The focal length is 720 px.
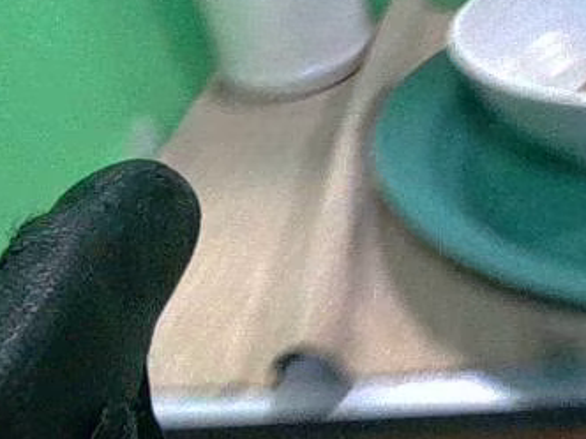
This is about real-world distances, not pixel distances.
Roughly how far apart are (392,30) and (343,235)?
0.199 metres

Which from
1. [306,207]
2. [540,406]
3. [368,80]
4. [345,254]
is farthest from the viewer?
[368,80]

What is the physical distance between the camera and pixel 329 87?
45.0 centimetres

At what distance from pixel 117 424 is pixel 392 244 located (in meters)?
0.236

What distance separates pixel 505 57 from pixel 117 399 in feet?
0.969

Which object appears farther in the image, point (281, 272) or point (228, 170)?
point (228, 170)

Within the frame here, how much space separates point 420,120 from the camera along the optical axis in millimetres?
335

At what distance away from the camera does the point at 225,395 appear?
282 millimetres

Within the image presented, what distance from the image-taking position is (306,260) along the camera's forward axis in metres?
0.295

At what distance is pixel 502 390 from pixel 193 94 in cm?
29.5

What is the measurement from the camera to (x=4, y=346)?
0.064 meters

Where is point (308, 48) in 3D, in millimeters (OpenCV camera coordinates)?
(10, -105, 435)

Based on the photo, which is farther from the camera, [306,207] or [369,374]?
[306,207]

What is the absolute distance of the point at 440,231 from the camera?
26.6 centimetres

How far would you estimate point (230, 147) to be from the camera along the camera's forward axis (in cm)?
42.1

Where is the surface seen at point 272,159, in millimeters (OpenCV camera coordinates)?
(-10, -34, 400)

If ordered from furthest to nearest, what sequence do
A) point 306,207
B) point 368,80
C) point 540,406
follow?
point 368,80 > point 306,207 > point 540,406

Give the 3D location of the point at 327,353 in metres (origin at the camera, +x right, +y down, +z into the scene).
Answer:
(0.014, 0.050, 0.278)

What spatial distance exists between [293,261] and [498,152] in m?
0.107

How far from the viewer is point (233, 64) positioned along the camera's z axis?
0.449m

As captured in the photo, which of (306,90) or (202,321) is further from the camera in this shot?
(306,90)

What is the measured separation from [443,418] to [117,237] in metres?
0.198

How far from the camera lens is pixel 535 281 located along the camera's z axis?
0.235 meters
